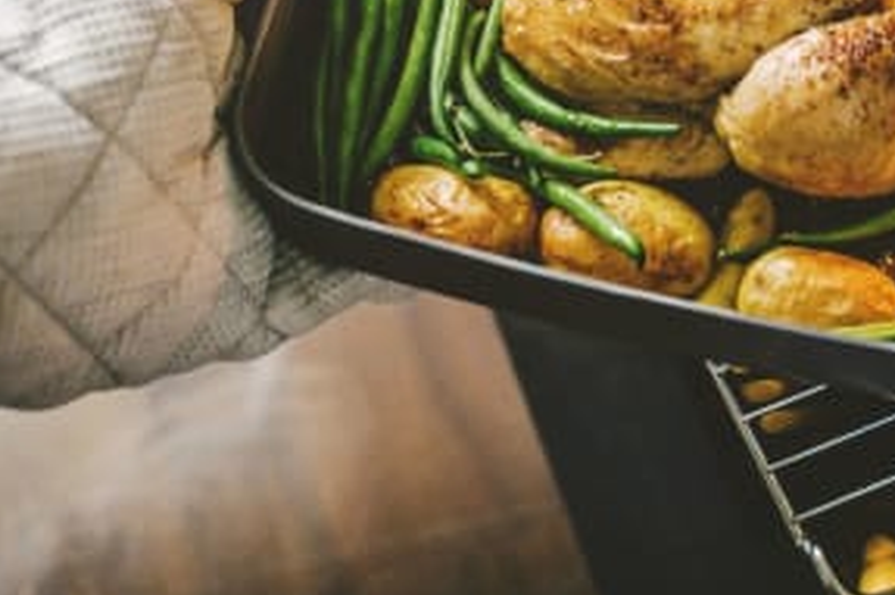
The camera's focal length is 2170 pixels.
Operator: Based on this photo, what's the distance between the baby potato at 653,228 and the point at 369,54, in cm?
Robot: 13.5 cm
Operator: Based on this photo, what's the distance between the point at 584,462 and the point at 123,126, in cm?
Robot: 30.7 cm
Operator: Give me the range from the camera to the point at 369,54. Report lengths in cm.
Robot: 83.9 cm
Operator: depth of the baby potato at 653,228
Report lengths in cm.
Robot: 79.7 cm
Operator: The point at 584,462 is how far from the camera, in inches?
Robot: 38.5 in
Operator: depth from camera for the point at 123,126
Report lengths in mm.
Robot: 760 mm
